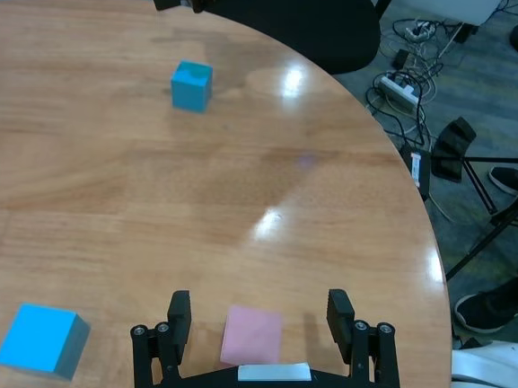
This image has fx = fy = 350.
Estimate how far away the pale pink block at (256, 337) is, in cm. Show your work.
True size: about 3.0 cm
Edge pixels: (224, 333), (280, 341)
Size in pixels = sqrt((280 - 224)^2 + (341 - 333)^2) = 57 px
Depth = focal length * true size / size in pixels = 350 * 3.0 / 57 = 18.4 cm
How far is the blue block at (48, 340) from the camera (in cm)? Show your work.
True size: about 3.8 cm
Edge pixels: (9, 331), (82, 349)
Size in pixels = sqrt((82 - 9)^2 + (349 - 331)^2) = 75 px
Depth = focal length * true size / size in pixels = 350 * 3.8 / 75 = 17.7 cm
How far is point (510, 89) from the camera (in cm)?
175.7
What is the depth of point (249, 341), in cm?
18.5
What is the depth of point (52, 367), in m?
0.170
